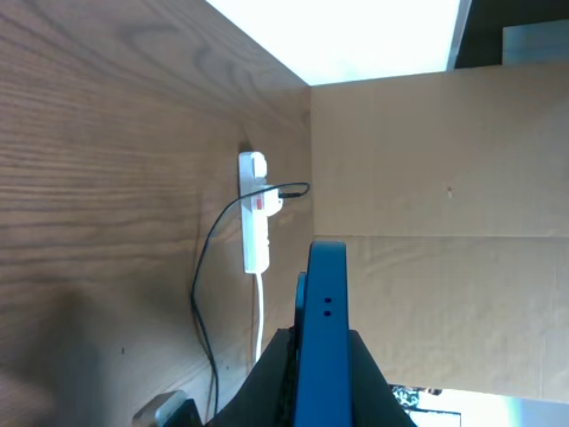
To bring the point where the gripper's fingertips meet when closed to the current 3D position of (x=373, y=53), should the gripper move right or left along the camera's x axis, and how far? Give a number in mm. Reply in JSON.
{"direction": "right", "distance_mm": 181}

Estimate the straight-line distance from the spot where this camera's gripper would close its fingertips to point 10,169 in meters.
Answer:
0.30

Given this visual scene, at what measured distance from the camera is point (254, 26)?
0.66m

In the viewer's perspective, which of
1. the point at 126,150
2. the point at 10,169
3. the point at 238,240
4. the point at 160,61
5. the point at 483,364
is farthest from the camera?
the point at 483,364

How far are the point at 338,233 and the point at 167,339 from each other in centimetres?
63.4

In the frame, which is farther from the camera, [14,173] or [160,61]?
[160,61]

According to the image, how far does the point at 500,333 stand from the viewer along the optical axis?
896 millimetres

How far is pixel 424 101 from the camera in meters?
0.92

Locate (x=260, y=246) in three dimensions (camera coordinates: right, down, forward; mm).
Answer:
(-40, 56, 667)

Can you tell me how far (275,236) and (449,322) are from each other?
510mm

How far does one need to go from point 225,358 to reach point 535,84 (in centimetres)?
86.6

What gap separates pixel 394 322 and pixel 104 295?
0.79 m

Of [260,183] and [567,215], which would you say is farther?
[567,215]

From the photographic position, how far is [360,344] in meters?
0.08

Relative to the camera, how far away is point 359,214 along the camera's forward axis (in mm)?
1007

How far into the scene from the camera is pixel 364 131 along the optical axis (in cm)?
98.7

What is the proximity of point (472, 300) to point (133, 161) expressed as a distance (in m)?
0.84

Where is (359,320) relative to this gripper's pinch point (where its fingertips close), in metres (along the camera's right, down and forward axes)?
(0.196, 0.256, 0.929)

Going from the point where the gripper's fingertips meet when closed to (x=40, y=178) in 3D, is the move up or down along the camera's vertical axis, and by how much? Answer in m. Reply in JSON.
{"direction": "up", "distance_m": 0.062}

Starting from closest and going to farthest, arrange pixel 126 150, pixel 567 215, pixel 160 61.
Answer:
pixel 126 150 < pixel 160 61 < pixel 567 215

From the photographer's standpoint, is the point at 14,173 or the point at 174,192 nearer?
the point at 14,173

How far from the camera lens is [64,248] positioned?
34.7 centimetres

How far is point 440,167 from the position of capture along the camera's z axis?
36.18 inches

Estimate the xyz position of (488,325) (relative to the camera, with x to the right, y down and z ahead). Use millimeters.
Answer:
(505, 277, 904)

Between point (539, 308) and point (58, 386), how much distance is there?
3.130ft

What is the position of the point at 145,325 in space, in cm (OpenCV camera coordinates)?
(-15.2, 12.3, 43.8)

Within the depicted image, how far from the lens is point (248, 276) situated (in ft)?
2.24
